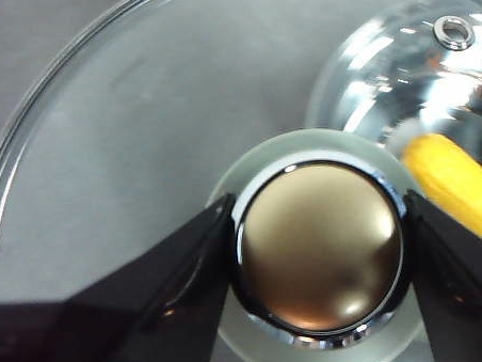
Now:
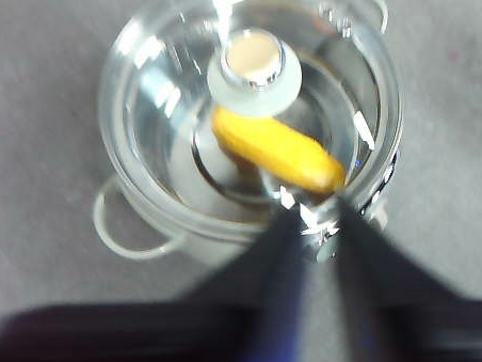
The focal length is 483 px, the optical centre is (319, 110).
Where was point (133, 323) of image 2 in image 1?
on the gripper
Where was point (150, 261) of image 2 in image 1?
hidden
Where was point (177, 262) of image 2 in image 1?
hidden
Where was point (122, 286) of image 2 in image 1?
hidden
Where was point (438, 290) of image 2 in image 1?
on the gripper
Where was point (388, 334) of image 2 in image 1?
on the gripper
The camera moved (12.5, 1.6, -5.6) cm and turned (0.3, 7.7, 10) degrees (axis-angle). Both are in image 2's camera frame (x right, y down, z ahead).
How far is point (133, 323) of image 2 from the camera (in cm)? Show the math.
Same point in image 1: it moves with the camera, so can't triangulate
Depth ≈ 5.4 cm
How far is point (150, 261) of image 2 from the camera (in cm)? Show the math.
Same point in image 1: hidden, so can't triangulate
Depth ≈ 46.8 cm
